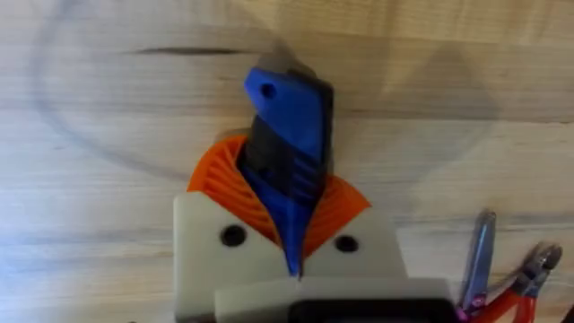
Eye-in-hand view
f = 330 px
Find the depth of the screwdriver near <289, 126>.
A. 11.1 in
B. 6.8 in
B
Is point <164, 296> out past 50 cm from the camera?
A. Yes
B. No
B
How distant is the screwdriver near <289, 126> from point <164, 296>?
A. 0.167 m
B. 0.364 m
A
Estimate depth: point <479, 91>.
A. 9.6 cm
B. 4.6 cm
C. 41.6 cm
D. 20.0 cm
D
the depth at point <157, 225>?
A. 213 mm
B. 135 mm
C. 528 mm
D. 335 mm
A
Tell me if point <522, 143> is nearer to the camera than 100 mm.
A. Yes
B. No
B
